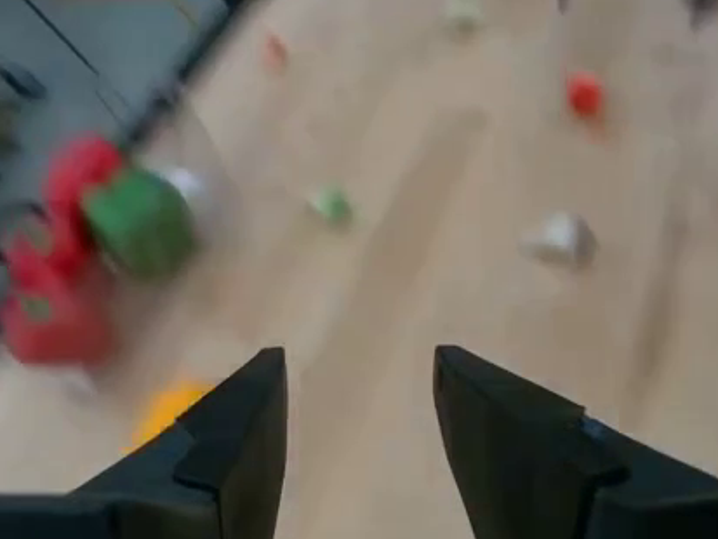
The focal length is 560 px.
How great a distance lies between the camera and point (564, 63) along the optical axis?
1.574ft

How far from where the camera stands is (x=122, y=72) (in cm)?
256.2

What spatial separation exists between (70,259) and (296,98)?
0.886 ft

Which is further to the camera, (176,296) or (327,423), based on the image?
(176,296)

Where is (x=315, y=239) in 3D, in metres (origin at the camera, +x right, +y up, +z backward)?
(-0.035, 0.024, -0.444)

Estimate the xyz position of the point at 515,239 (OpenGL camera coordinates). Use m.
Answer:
(0.105, 0.020, -0.393)

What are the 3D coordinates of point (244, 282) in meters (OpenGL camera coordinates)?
(-0.091, -0.010, -0.439)

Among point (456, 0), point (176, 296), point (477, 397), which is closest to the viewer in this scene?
point (477, 397)

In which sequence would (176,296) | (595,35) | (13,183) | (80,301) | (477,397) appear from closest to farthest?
(477,397) → (80,301) → (176,296) → (595,35) → (13,183)

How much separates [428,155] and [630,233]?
0.161m

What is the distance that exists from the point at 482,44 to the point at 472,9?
42mm

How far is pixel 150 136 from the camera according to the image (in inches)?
23.31

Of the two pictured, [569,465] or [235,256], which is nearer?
[569,465]

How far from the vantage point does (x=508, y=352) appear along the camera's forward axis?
349mm

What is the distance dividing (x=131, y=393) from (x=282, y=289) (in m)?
0.138

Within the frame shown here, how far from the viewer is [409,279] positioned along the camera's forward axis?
15.67 inches

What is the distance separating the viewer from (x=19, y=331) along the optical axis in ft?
1.220

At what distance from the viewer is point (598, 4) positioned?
0.510 metres

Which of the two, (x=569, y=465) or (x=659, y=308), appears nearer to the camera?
(x=569, y=465)

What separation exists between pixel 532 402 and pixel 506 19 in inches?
20.72

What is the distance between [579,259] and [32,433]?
41.5 centimetres

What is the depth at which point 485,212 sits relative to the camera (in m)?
0.413

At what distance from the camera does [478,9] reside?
0.541 meters
